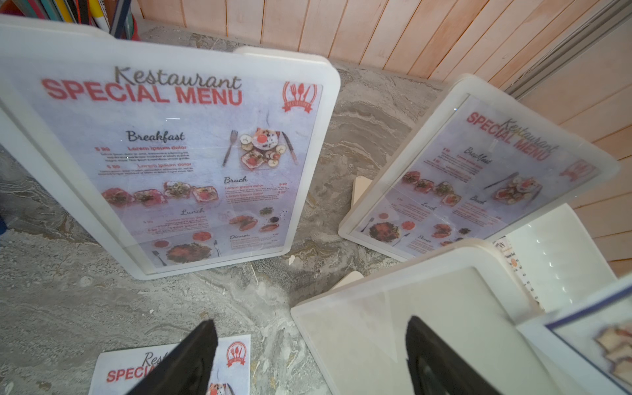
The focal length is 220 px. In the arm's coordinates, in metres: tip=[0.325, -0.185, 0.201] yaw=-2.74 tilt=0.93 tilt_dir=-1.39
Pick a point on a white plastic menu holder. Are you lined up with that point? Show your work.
White plastic menu holder: pixel (170, 140)
Going straight down, the gripper lands at: (265, 316)
Gap right in the image ≈ -0.079 m
Gap up in the image ≈ 0.089 m
Image right, in the arm's axes = (cos(yaw), sin(yaw)) = (cos(-2.74), sin(-2.74)) = (-0.920, -0.391)
Image up, in the arm's axes = (-sin(yaw), cos(yaw)) = (0.391, -0.920)
Move = gap right × image right + gap up × image up = -0.079 × (-0.920, -0.391) + 0.089 × (0.391, -0.920) = (0.107, -0.051) m
Target = tip + move = (0.325, -0.185) + (0.107, -0.051) = (0.432, -0.236) m
Distance to move = √(0.107² + (-0.051)²) = 0.119 m
Lined up (within 0.02 m)? 0.119 ≥ 0.02, so no
